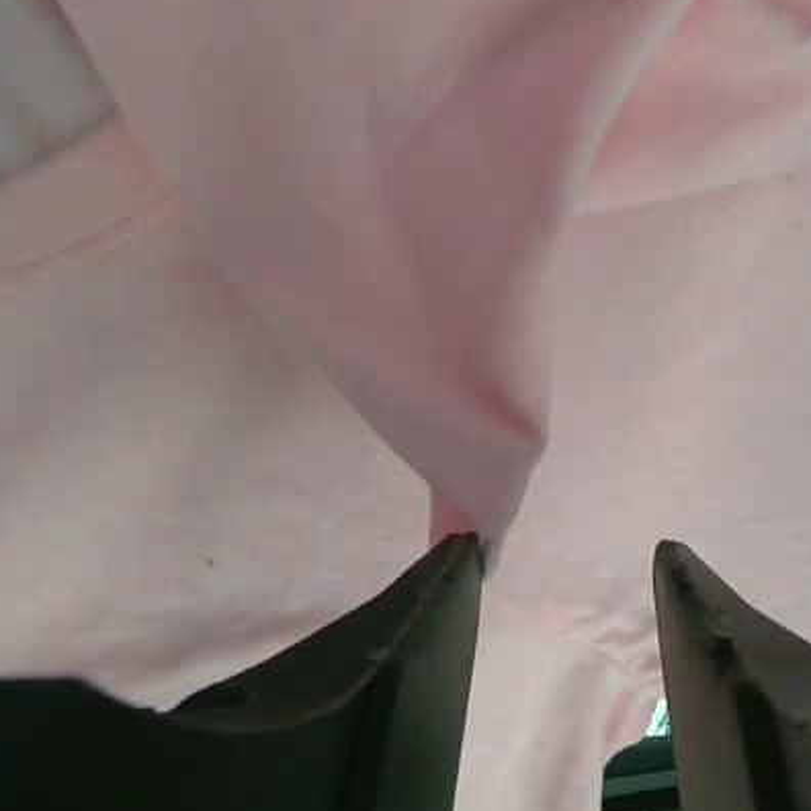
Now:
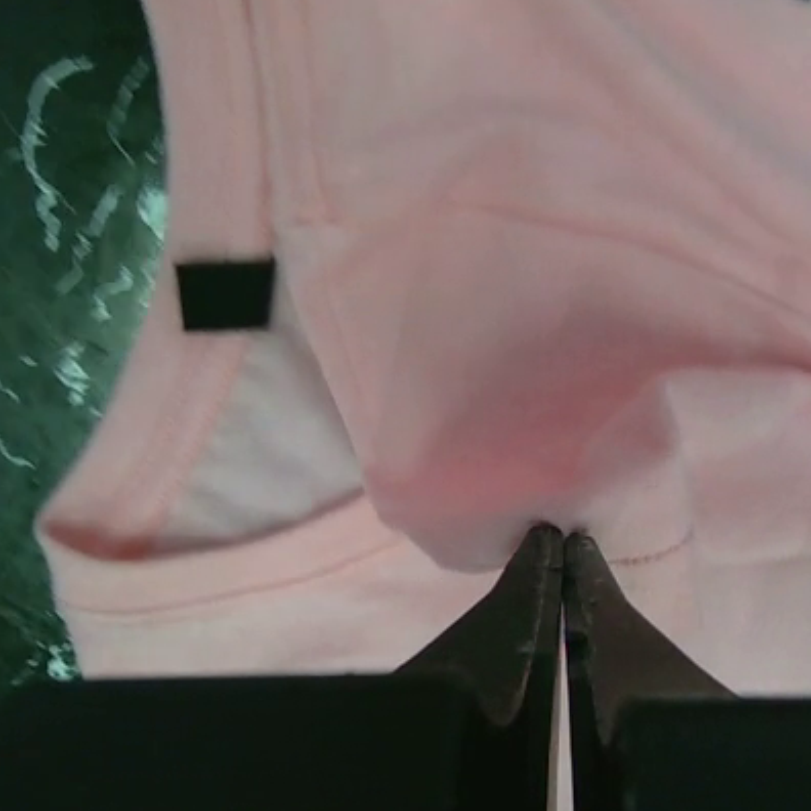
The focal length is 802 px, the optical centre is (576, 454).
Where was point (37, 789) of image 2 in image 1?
on the gripper
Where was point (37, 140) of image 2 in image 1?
out of view
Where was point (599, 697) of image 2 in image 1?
on the gripper
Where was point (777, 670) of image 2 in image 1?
[681, 242]
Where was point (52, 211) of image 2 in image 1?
out of view
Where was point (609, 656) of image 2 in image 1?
on the gripper
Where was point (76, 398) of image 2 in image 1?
out of view
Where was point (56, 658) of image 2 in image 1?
out of view
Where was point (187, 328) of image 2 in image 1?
out of view
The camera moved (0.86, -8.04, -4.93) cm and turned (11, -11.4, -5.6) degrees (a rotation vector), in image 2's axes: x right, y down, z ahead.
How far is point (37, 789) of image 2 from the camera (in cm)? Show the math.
Match in image 1: it moves with the camera, so can't triangulate
Depth ≈ 3.1 cm
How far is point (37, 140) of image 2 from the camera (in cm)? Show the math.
Match in image 1: out of view, so can't triangulate
Depth ≈ 16.7 cm
